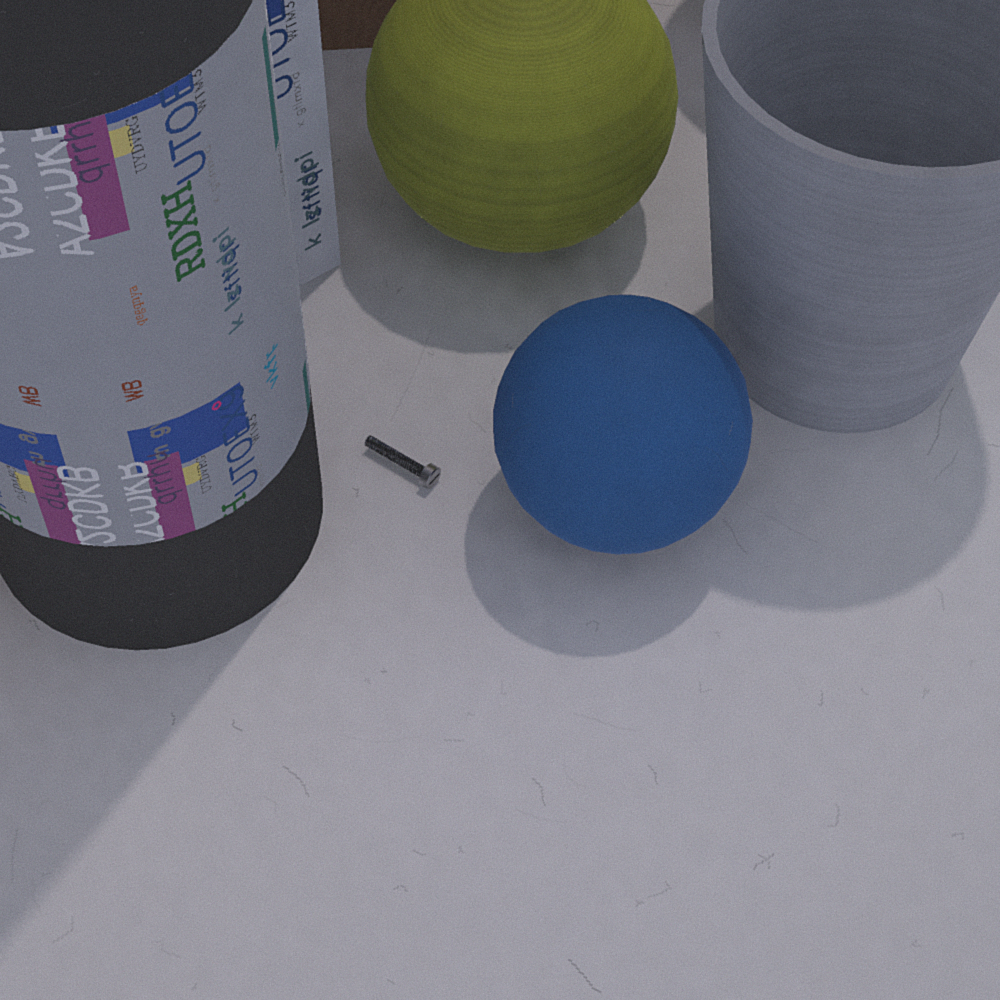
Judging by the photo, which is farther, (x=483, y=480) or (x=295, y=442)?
(x=483, y=480)

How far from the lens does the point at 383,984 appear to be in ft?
1.152

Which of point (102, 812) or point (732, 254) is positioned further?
point (732, 254)

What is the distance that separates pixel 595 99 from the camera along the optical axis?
0.415 m

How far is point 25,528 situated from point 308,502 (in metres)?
0.063

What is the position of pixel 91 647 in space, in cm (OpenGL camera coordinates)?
(-8.9, -3.2, -39.6)

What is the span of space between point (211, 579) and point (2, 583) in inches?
2.21

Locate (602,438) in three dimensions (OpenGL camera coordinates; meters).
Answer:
(0.021, 0.013, -0.370)

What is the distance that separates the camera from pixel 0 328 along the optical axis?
12.26 inches

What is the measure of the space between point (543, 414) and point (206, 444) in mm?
71

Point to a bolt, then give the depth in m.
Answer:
[406,462], 0.421 m

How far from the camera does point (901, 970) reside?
35.4 centimetres

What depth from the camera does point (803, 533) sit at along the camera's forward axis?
415mm

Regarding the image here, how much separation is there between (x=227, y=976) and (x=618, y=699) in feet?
0.328

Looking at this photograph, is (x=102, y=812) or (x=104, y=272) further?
(x=102, y=812)

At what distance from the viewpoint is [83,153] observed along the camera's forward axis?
28.1 centimetres

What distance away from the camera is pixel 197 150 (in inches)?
11.59

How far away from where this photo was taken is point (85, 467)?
13.46 inches
